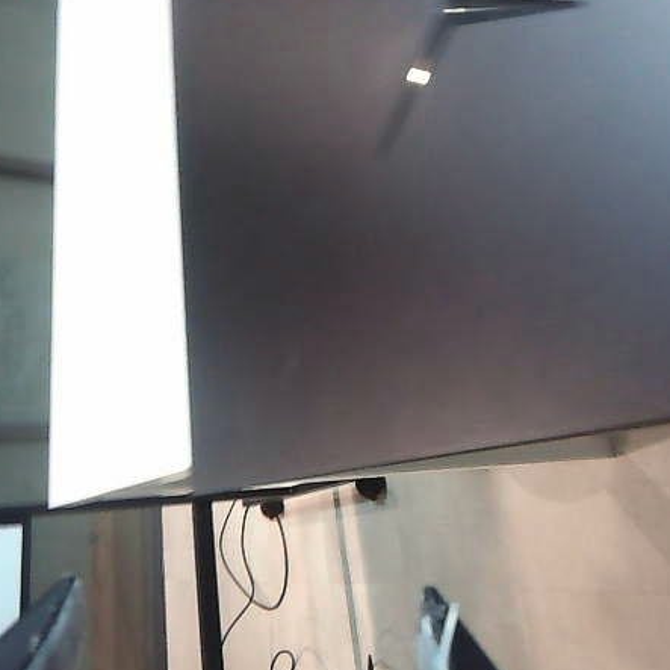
Fingertips: closer than 10 centimeters to the lid at (471, 244)? True or false?

true

